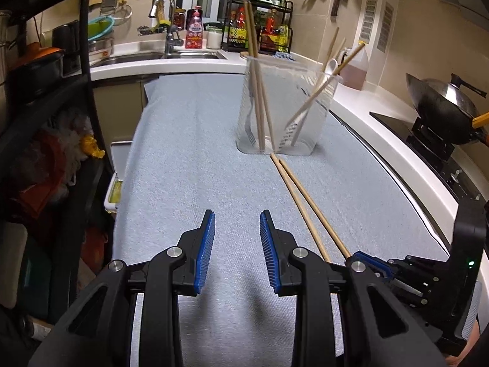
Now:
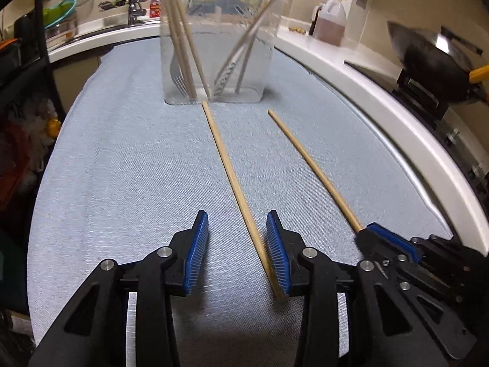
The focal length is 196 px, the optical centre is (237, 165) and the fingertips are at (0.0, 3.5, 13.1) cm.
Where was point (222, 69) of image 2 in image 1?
[286, 127]
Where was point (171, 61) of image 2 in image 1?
[247, 116]
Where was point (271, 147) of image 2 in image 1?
[326, 194]
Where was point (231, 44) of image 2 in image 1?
[296, 109]
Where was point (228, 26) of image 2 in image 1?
[293, 91]
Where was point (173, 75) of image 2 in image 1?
[246, 127]
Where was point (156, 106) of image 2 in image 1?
[231, 152]
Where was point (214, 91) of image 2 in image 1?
[278, 144]
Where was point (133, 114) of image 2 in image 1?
[213, 158]
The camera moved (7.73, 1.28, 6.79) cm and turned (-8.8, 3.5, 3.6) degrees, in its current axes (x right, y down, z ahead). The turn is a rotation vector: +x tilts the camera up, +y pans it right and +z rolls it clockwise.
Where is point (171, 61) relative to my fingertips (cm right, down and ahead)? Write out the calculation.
Same point in image 1: (247, 116)
Lens distortion: too large to triangulate
Depth ~ 20.5 cm
Right of the camera ~ -8.1 cm
Down from the camera ~ -12.8 cm
From the fingertips = (right, down, depth) - fingertips = (-8.1, -12.8, 20.5) - (0.0, 3.5, 13.1) = (-8.1, -16.3, 7.4) cm
Would closing now pinch that exact spot? no
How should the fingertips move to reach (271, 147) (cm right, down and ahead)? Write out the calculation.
Same point in image 1: (326, 194)
Lens distortion: too large to triangulate
Depth ~ 20.6 cm
Right of the camera = (x - centre x) * depth / focal length = (271 - 237) * 20.6 / 196 = 3.6 cm
Down from the camera = (y - centre y) * depth / focal length = (147 - 165) * 20.6 / 196 = -1.9 cm
From the fingertips = (right, down, depth) - fingertips = (3.6, -1.9, 20.6) - (0.0, 3.5, 13.1) = (3.6, -5.4, 7.5) cm
Would closing now pinch that exact spot? no
